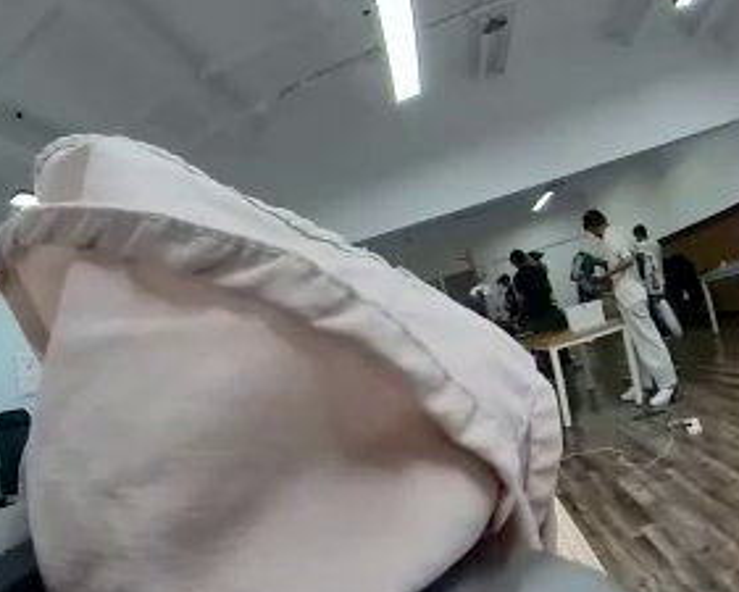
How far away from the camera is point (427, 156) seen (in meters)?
3.932

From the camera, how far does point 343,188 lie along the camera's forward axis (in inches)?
158.25

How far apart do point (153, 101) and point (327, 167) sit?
1862 mm

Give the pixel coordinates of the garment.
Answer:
[248, 490]

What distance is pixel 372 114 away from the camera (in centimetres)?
400.7

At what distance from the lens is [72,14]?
5.695 feet

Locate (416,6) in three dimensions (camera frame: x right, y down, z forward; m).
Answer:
(0.558, -2.286, 2.960)

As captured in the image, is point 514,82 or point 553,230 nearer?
point 514,82

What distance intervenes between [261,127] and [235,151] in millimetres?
432

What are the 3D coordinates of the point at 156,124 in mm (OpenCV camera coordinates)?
(-1962, -1716, 3276)

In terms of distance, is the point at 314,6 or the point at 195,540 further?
the point at 314,6

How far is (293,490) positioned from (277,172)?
436.2cm

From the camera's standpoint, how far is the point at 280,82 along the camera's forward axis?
3.434 metres

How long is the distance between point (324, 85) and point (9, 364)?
4.182 m

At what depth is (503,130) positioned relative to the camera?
385.7 centimetres

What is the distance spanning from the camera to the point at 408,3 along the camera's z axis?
1.940m

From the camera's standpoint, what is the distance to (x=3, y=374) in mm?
2582

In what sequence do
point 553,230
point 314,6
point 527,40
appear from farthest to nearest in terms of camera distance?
1. point 553,230
2. point 527,40
3. point 314,6
